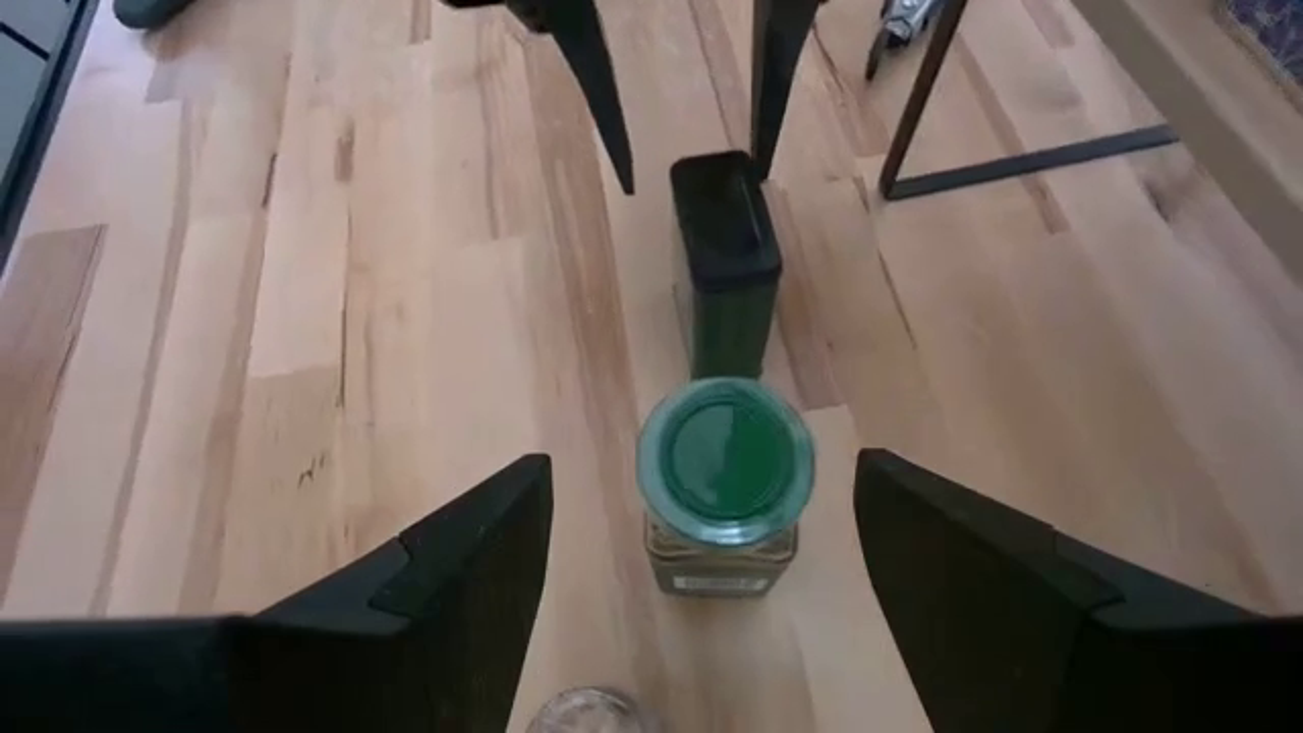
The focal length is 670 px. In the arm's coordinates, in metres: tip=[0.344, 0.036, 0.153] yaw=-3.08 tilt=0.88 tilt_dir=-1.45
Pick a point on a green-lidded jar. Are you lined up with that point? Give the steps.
Green-lidded jar: at (725, 459)
Spot straight below the gripper: (707, 566)
Error right in the image ≈ 0.006 m
Error up in the image ≈ 0.025 m
Image right, in the arm's axes = (cos(yaw), sin(yaw)) = (cos(-3.08), sin(-3.08)) = (-0.998, -0.062)
Image up, in the arm's axes = (-sin(yaw), cos(yaw)) = (0.062, -0.998)
Move = error right × image right + error up × image up = 0.006 × (-0.998, -0.062) + 0.025 × (0.062, -0.998) = (-0.004, -0.025) m
Target = tip + move = (0.344, 0.036) + (-0.004, -0.025) = (0.340, 0.011) m
Length of the move = √((-0.004)² + (-0.025)²) = 0.025 m
Lined up (within 0.02 m)? 0.025 ≥ 0.02, so no
